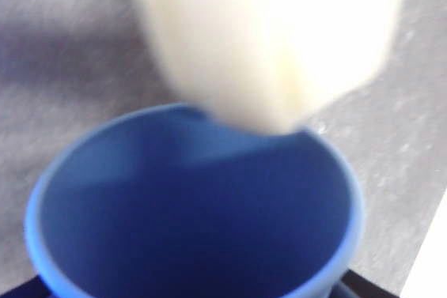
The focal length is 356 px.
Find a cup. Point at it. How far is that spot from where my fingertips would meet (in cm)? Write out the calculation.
Where the fingertips would meet: at (199, 249), depth ≈ 13.4 cm
Cup: at (194, 237), depth ≈ 13.8 cm
Forward = object depth - fingertip depth = 13.8 - 13.4 = 0.4 cm
Right of the fingertips ≈ -0.2 cm
Down from the fingertips ≈ -0.4 cm
Straight-line distance = sqrt(forward^2 + right^2 + down^2) = sqrt(0.4^2 + (-0.2)^2 + (-0.4)^2) = 0.6 cm
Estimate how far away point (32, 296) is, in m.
0.077
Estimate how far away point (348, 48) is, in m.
0.131
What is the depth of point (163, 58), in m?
0.171
